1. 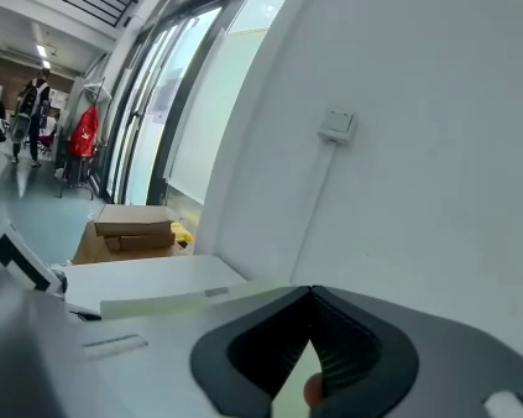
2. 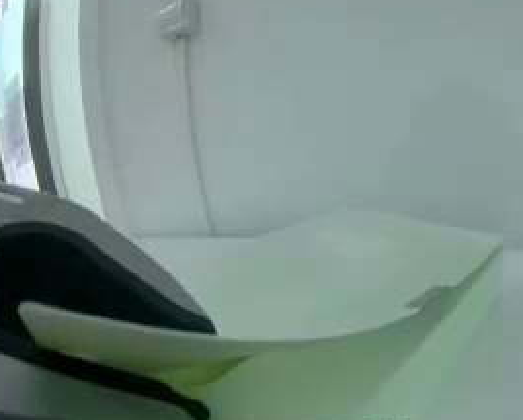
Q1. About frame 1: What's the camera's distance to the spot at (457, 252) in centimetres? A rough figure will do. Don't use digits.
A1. twenty-seven centimetres

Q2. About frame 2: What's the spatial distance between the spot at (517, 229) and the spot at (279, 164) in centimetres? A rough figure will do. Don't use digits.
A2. fifty centimetres

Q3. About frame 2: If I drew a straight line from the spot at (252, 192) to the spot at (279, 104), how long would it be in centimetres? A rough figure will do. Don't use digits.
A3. nineteen centimetres

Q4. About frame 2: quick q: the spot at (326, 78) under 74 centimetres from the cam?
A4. yes

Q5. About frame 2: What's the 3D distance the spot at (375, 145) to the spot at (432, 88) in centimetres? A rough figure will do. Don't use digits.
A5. fourteen centimetres

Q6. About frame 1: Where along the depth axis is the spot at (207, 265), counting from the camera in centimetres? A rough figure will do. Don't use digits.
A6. sixty centimetres

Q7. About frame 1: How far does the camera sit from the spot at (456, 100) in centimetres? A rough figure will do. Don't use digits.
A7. twenty-five centimetres

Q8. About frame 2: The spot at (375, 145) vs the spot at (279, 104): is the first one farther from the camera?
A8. no

